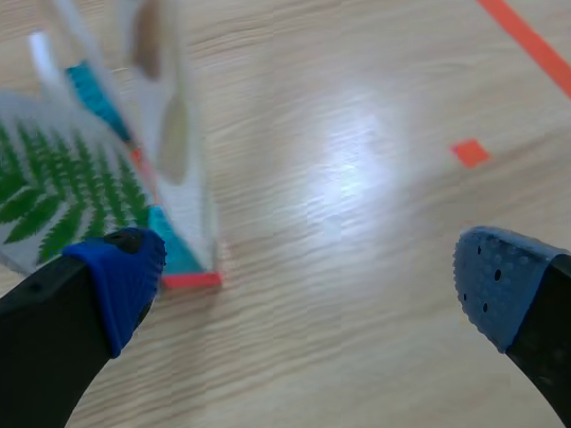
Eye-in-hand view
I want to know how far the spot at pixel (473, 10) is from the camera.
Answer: 342 mm
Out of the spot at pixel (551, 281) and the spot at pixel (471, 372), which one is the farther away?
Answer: The spot at pixel (471, 372)
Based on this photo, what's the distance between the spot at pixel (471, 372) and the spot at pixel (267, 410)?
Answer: 106 mm
